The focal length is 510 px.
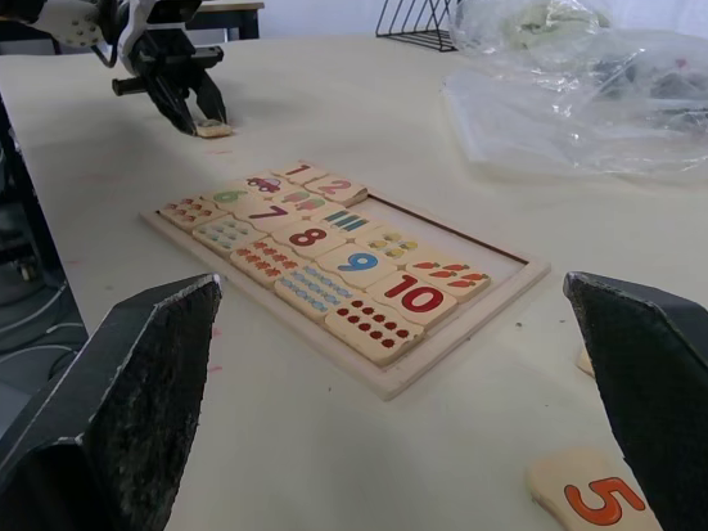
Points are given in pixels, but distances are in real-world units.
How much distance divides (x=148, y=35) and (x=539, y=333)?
0.405 metres

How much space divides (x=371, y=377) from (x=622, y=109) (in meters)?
0.439

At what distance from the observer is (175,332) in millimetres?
79

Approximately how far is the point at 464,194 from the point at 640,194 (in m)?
0.124

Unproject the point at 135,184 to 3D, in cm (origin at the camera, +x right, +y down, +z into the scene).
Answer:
(-15.2, -5.6, 34.3)

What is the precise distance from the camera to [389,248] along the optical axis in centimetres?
26.6

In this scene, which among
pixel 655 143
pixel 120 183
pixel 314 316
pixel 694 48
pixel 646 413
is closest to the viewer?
pixel 646 413

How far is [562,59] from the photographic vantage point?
2.082 ft

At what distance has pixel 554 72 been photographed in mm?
639

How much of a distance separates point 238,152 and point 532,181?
0.743ft

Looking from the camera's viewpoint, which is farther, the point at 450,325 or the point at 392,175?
the point at 392,175

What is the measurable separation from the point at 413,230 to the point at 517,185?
0.109 meters

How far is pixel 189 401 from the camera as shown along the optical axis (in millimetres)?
84

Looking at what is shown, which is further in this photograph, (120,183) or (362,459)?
(120,183)

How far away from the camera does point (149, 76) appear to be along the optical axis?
0.442 m

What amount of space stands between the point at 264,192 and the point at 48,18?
11.29 inches

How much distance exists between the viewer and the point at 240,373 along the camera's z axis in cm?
19.3

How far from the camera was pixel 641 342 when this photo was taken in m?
0.077

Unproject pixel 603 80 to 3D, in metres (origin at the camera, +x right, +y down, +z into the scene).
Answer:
(0.280, -0.208, 0.558)

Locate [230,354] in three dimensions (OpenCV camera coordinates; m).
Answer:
(-0.050, 0.036, 0.202)

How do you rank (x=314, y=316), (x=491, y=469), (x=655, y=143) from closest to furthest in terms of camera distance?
1. (x=491, y=469)
2. (x=314, y=316)
3. (x=655, y=143)

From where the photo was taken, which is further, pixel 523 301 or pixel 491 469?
pixel 523 301

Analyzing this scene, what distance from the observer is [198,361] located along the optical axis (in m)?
0.090
